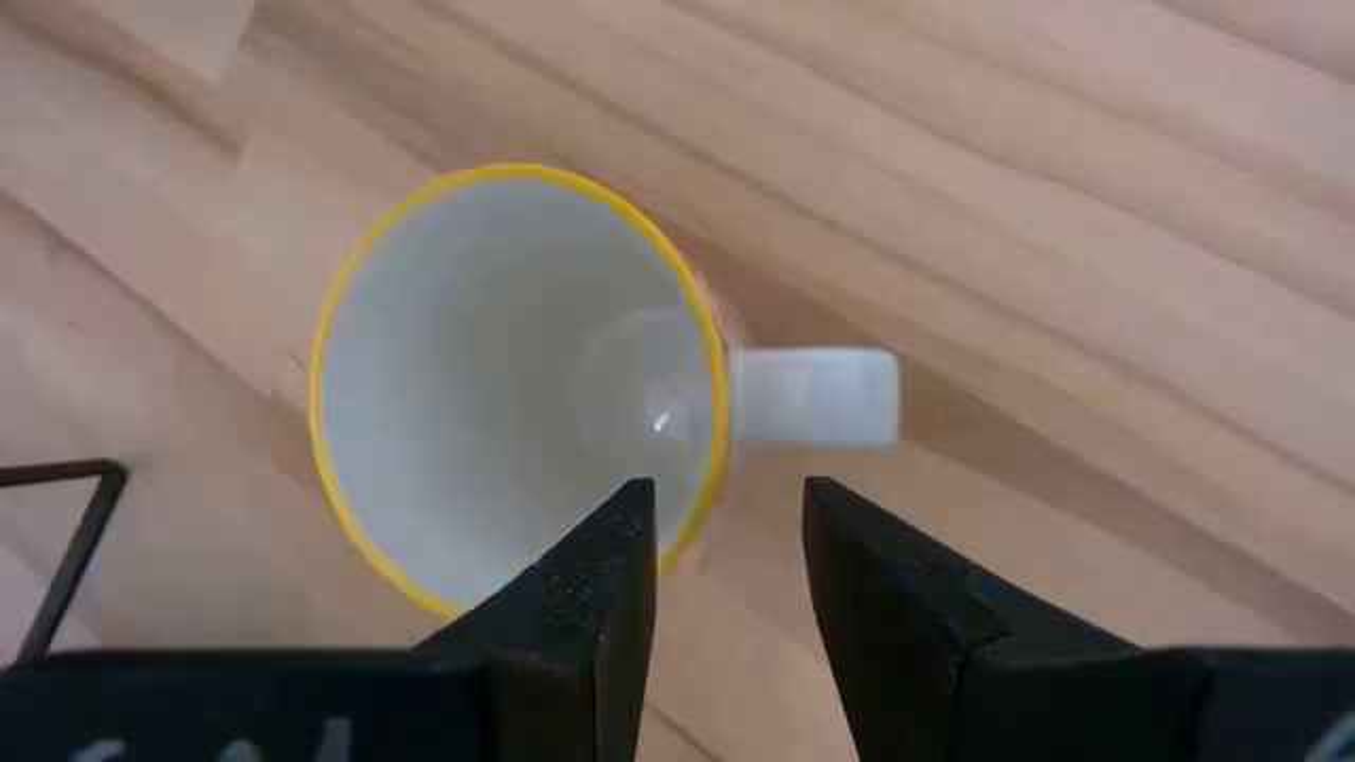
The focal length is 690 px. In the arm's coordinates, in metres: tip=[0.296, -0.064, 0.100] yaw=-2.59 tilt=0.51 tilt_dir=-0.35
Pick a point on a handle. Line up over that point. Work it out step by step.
Handle: at (816, 394)
Going straight down, the gripper lands at: (826, 461)
Error right in the image ≈ 0.009 m
Error up in the image ≈ 0.018 m
Image right, in the arm's axes = (cos(yaw), sin(yaw)) = (cos(-2.59), sin(-2.59)) = (-0.852, -0.524)
Image up, in the arm's axes = (-sin(yaw), cos(yaw)) = (0.524, -0.852)
Move = error right × image right + error up × image up = 0.009 × (-0.852, -0.524) + 0.018 × (0.524, -0.852) = (0.002, -0.020) m
New position = tip + move = (0.296, -0.064) + (0.002, -0.020) = (0.298, -0.084) m
Length of the move = √(0.002² + (-0.020)²) = 0.02010 m
Already lined up (within 0.02 m)? 0.02010 ≥ 0.02, so no
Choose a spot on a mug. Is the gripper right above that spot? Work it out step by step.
Mug: at (492, 363)
Going straight down, the gripper lands at: (826, 461)
Error right in the image ≈ -0.078 m
Error up in the image ≈ 0.028 m
Image right, in the arm's axes = (cos(yaw), sin(yaw)) = (cos(-2.59), sin(-2.59)) = (-0.852, -0.524)
Image up, in the arm's axes = (-sin(yaw), cos(yaw)) = (0.524, -0.852)
Move = error right × image right + error up × image up = -0.078 × (-0.852, -0.524) + 0.028 × (0.524, -0.852) = (0.081, 0.017) m
New position = tip + move = (0.296, -0.064) + (0.081, 0.017) = (0.377, -0.047) m
Length of the move = √(0.081² + 0.017²) = 0.083 m
Lined up (within 0.02 m)? 0.083 ≥ 0.02, so no
